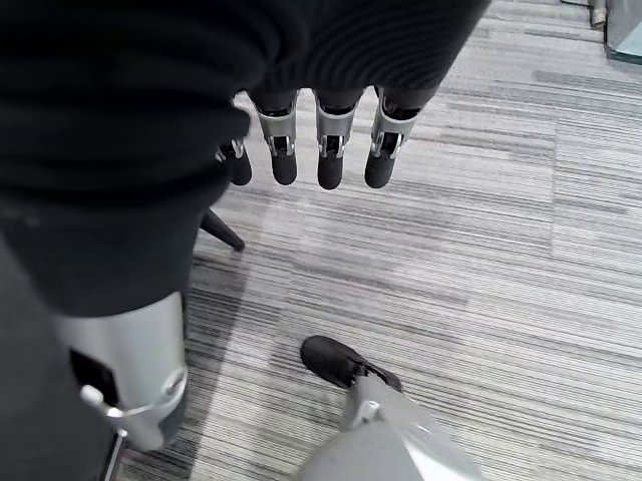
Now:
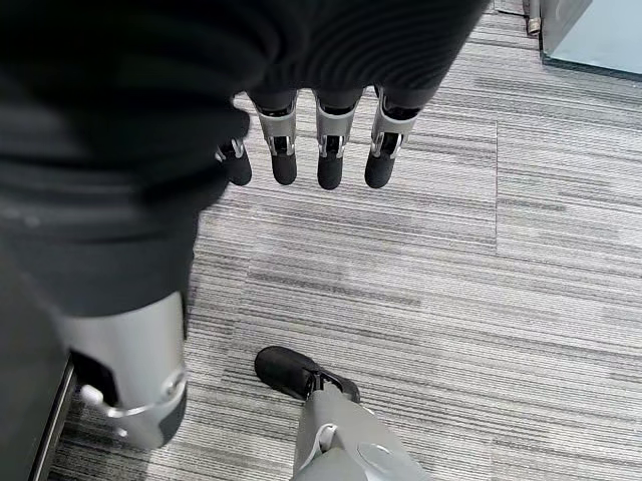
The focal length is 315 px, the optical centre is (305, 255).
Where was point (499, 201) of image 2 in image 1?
[555, 202]
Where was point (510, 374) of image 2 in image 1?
[560, 380]
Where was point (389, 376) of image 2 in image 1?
[433, 373]
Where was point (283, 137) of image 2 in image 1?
on the gripper
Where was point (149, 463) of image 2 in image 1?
[200, 437]
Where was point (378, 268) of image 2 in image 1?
[425, 265]
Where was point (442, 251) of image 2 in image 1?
[493, 250]
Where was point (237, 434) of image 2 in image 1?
[283, 415]
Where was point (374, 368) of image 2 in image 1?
[418, 364]
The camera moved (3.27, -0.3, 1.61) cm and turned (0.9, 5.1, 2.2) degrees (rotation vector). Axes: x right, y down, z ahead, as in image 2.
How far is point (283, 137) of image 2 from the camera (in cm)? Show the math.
In image 1: it moves with the camera, so can't triangulate
Estimated depth ≈ 15.9 cm
